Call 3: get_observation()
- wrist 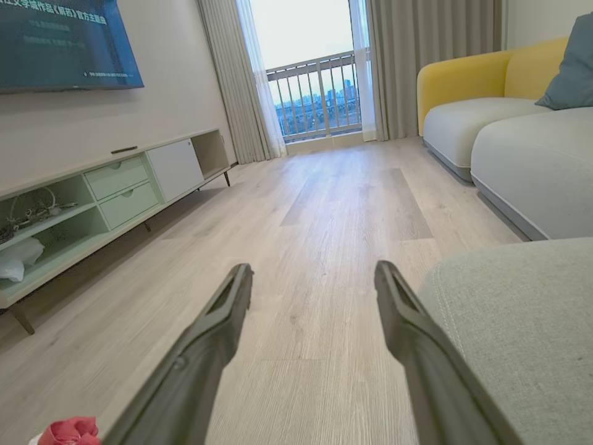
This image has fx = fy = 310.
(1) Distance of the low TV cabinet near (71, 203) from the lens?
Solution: Roughly 144.3 cm from the viewpoint.
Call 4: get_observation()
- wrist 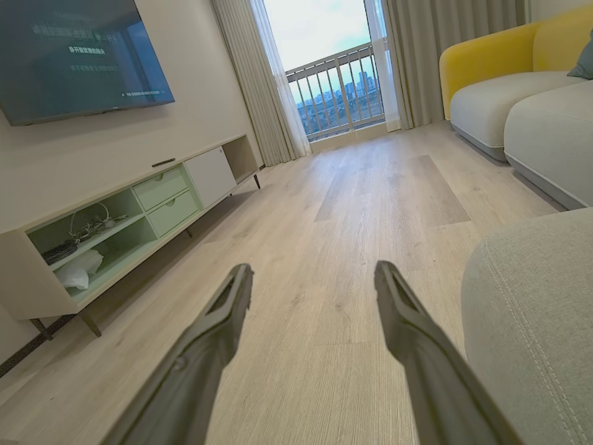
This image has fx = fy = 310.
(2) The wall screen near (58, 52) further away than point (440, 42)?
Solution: no
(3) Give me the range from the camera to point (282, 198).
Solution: Point (282, 198) sits about 230.8 cm away.
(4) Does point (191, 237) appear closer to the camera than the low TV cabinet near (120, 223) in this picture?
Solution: no
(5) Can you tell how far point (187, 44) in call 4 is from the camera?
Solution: I'd say 273.7 cm.
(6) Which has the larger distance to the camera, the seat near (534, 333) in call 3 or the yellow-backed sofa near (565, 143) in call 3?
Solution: I think the yellow-backed sofa.
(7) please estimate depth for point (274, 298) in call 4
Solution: Somewhere near 111.3 cm.
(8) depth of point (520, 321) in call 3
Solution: That's 26.7 cm.
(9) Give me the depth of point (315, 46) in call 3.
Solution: The camera is 325.3 cm from point (315, 46) in call 3.
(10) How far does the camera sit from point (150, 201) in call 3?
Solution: Looks like 178.9 cm.
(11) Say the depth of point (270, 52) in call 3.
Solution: Depth: 336.6 cm.
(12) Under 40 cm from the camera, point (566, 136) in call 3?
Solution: no
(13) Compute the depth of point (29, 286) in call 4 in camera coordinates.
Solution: Its depth is about 116.2 cm.
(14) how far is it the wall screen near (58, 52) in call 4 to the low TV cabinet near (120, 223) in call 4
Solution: About 91.3 cm apart.
